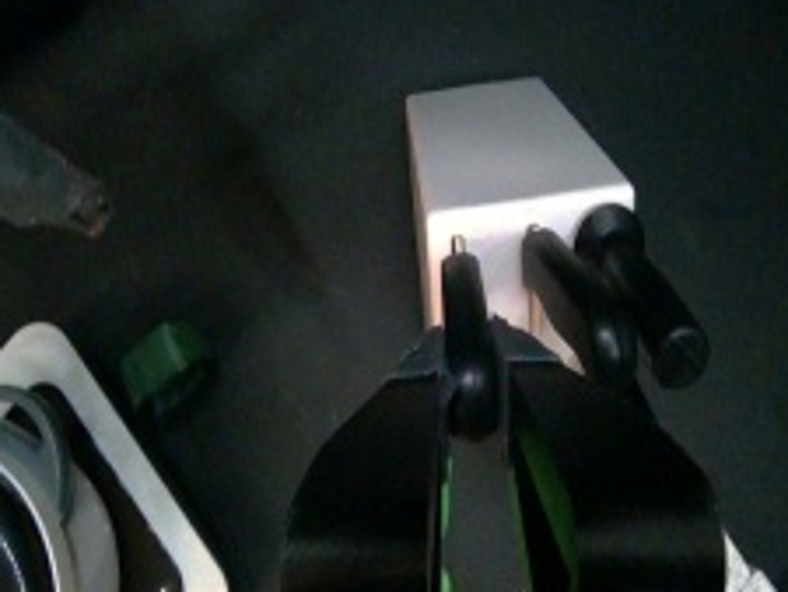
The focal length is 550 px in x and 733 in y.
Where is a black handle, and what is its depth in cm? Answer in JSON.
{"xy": [611, 239], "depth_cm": 17.1}
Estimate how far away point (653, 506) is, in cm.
7.2
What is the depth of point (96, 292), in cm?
30.7
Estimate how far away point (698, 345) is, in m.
0.135
